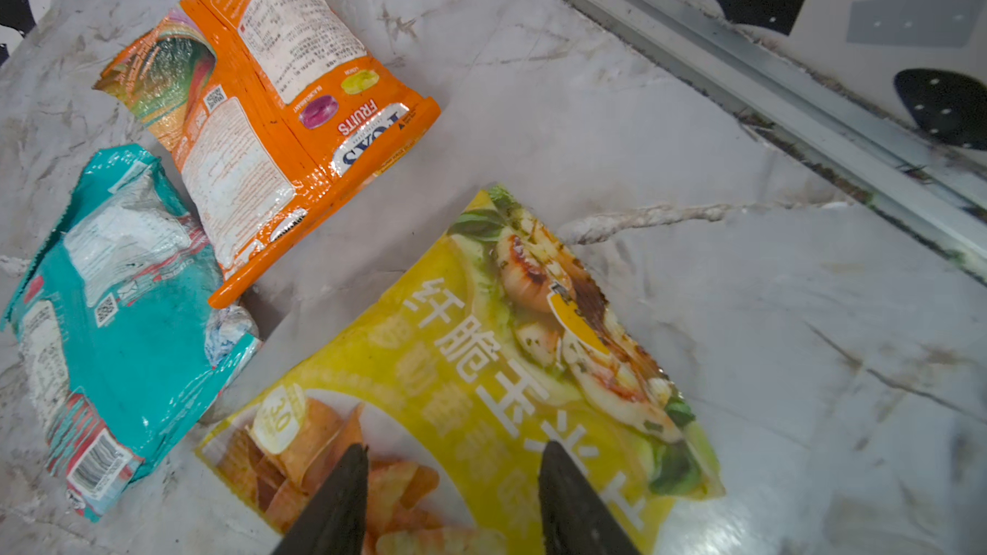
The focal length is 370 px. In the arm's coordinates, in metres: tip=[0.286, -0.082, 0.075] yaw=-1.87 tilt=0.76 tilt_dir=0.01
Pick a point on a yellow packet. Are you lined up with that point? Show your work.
Yellow packet: at (477, 371)
Spot straight below the gripper: (467, 453)
Offset right in the picture: about 0.003 m
Offset up in the picture: about 0.021 m
Picture right, in the arm's axes = (cos(yaw), sin(yaw)) = (cos(-1.87), sin(-1.87)) = (-0.295, -0.956)
Picture up, in the arm's axes = (-sin(yaw), cos(yaw)) = (0.956, -0.295)
Move = offset right * picture right + offset up * picture up = 0.003 * (-0.295, -0.956) + 0.021 * (0.956, -0.295) = (0.019, -0.009) m
New position = tip + move = (0.286, -0.082) + (0.019, -0.009) = (0.305, -0.091) m
Length of the move = sqrt(0.019^2 + (-0.009)^2) = 0.021 m
Lined up (within 0.02 m)? 0.021 >= 0.02, so no
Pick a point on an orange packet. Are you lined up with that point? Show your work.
Orange packet: at (267, 115)
Spot straight below the gripper: (467, 453)
Offset right in the picture: about -0.095 m
Offset up in the picture: about 0.124 m
Picture right, in the arm's axes = (cos(yaw), sin(yaw)) = (cos(-1.87), sin(-1.87)) = (-0.295, -0.956)
Picture up, in the arm's axes = (-sin(yaw), cos(yaw)) = (0.956, -0.295)
Move = offset right * picture right + offset up * picture up = -0.095 * (-0.295, -0.956) + 0.124 * (0.956, -0.295) = (0.147, 0.054) m
New position = tip + move = (0.286, -0.082) + (0.147, 0.054) = (0.433, -0.028) m
Length of the move = sqrt(0.147^2 + 0.054^2) = 0.157 m
Lined up (within 0.02 m)? 0.157 >= 0.02, so no
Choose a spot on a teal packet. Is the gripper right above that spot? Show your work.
Teal packet: at (125, 336)
Spot straight below the gripper: (467, 453)
Offset right in the picture: about -0.172 m
Offset up in the picture: about 0.033 m
Picture right, in the arm's axes = (cos(yaw), sin(yaw)) = (cos(-1.87), sin(-1.87)) = (-0.295, -0.956)
Picture up, in the arm's axes = (-sin(yaw), cos(yaw)) = (0.956, -0.295)
Move = offset right * picture right + offset up * picture up = -0.172 * (-0.295, -0.956) + 0.033 * (0.956, -0.295) = (0.082, 0.155) m
New position = tip + move = (0.286, -0.082) + (0.082, 0.155) = (0.368, 0.073) m
Length of the move = sqrt(0.082^2 + 0.155^2) = 0.175 m
Lined up (within 0.02 m)? 0.175 >= 0.02, so no
